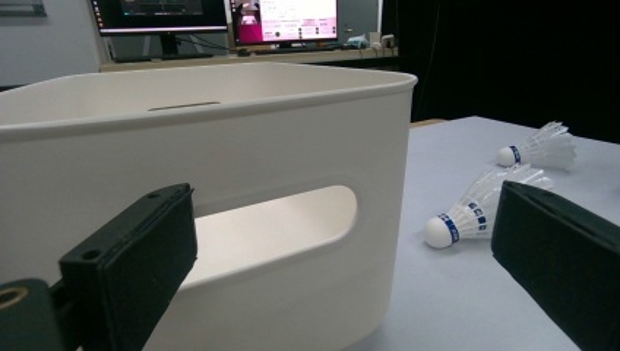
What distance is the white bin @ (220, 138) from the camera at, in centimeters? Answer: 10.3 centimeters
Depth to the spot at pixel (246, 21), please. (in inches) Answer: 65.7 inches
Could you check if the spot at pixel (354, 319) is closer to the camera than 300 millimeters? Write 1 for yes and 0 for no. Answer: 1
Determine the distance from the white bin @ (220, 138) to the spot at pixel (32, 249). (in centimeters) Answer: 6.5 centimeters
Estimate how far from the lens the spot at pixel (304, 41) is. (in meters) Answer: 1.808 meters
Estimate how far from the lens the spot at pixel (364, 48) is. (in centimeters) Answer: 181.6 centimeters
